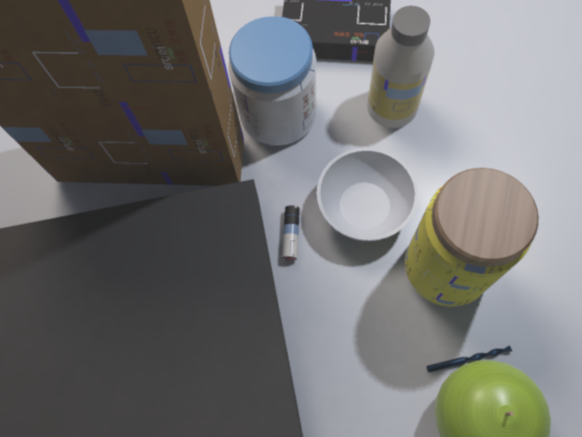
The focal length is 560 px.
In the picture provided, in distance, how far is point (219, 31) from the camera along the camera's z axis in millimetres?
612

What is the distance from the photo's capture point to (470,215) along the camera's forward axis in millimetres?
384

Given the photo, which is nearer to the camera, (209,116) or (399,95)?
(209,116)

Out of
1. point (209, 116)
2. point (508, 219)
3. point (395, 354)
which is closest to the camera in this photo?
point (508, 219)

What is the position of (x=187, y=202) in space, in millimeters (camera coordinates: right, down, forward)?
(-90, -14, 486)

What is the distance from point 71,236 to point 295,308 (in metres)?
0.204

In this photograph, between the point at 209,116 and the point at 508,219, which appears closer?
the point at 508,219

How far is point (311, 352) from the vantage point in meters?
0.482

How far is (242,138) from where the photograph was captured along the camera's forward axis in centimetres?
54.7

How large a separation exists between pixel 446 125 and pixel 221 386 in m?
0.330

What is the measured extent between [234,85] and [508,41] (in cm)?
30.3

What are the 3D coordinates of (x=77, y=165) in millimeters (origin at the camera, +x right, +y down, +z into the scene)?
(-197, -49, 516)

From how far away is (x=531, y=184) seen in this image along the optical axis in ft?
1.738

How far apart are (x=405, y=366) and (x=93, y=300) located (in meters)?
0.268

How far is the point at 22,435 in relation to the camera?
0.420m

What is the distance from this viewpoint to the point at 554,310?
0.485m

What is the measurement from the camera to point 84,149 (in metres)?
0.486
